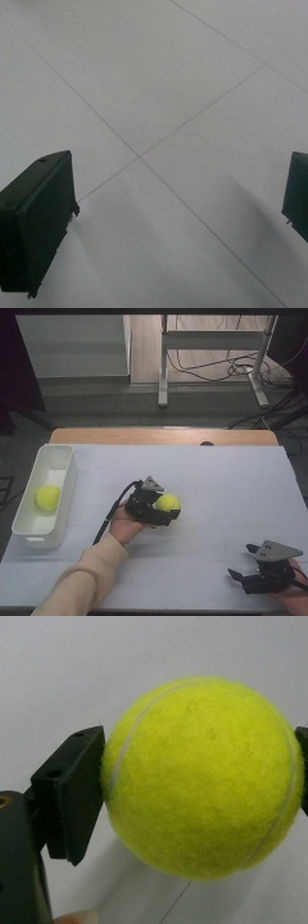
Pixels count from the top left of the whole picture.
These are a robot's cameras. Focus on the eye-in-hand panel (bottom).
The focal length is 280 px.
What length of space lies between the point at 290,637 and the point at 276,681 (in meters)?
0.06

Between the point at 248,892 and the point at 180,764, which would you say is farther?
the point at 248,892

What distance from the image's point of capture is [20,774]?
159mm

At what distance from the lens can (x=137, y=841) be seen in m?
0.08

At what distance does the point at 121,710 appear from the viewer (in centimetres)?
18.3

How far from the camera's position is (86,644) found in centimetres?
20.8

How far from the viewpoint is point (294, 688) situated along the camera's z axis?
8.07 inches

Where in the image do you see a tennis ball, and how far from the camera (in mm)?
(203, 776), 70 mm

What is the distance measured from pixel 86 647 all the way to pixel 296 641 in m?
0.18

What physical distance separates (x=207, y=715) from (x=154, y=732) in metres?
0.01

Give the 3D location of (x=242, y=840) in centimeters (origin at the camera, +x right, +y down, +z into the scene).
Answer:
(2.4, 1.9, 7.4)

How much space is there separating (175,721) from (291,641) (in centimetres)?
22.0

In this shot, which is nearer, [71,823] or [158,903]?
[71,823]

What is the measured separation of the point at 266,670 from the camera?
0.692 ft

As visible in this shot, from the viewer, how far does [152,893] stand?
5.32 inches

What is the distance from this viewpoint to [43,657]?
199 millimetres

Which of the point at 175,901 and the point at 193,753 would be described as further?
the point at 175,901

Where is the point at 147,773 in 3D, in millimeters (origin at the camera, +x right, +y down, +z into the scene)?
(-2, 1, 74)
